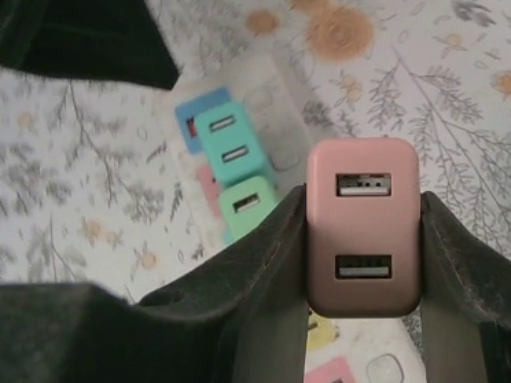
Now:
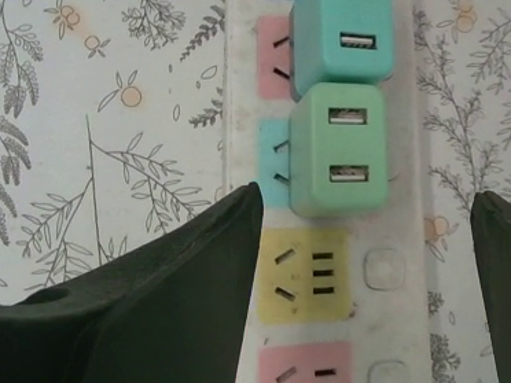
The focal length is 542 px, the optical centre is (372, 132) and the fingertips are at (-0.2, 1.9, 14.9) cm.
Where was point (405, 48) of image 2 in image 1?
[301, 136]
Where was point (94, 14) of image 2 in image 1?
[107, 219]
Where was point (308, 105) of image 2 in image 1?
[221, 208]
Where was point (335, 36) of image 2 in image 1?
[219, 158]
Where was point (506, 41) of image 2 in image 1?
[391, 89]
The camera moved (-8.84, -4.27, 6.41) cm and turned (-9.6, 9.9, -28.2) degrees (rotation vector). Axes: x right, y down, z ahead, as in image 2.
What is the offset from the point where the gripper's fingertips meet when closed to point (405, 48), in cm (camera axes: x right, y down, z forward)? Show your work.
Same point in image 1: (301, 136)
Lens distortion: small
With the camera's turn undone = (301, 136) rotated by (9.6, -9.9, 28.2) degrees = (234, -13)
Shift in x = 234 − 405 = -171 px
Pixels from centre = 234 − 372 = -138 px
Depth = (focal length × move right − pixels from centre × move ahead) ÷ shift = (542 × (-8.84) − (-138) × 6.41) ÷ (-171) = (-4791.28 − (-884.58)) ÷ (-171) = -3906.7 ÷ (-171) = 22.8 cm
Right of the camera = (x − centre x) × depth ÷ focal length = (405 − 372) × 22.8 ÷ 542 = 1.4 cm
Down from the camera = (y − centre y) × depth ÷ focal length = (48 − 132) × 22.8 ÷ 542 = -3.5 cm
Offset = (right, down, depth) − fingertips = (1.4, -3.5, 22.8) − (-0.2, 1.9, 14.9) = (1.6, -5.4, 7.9) cm
Would the fingertips close on that exact spot? no
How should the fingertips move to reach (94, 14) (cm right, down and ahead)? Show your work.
Same point in image 1: (107, 219)
Lens distortion: small
With the camera's turn undone = (107, 219) rotated by (9.6, -9.9, 28.2) degrees = (-9, -40)
Shift in x = -9 − 94 = -103 px
Pixels from centre = -9 − 372 = -381 px
Depth = (focal length × move right − pixels from centre × move ahead) ÷ shift = (542 × (-8.84) − (-381) × 6.41) ÷ (-103) = (-4791.28 − (-2442.21)) ÷ (-103) = -2349.07 ÷ (-103) = 22.8 cm
Right of the camera = (x − centre x) × depth ÷ focal length = (94 − 372) × 22.8 ÷ 542 = -11.7 cm
Down from the camera = (y − centre y) × depth ÷ focal length = (14 − 132) × 22.8 ÷ 542 = -5.0 cm
Offset = (right, down, depth) − fingertips = (-11.7, -5.0, 22.8) − (-0.2, 1.9, 14.9) = (-11.5, -6.9, 7.9) cm
Would the fingertips close on that exact spot? no
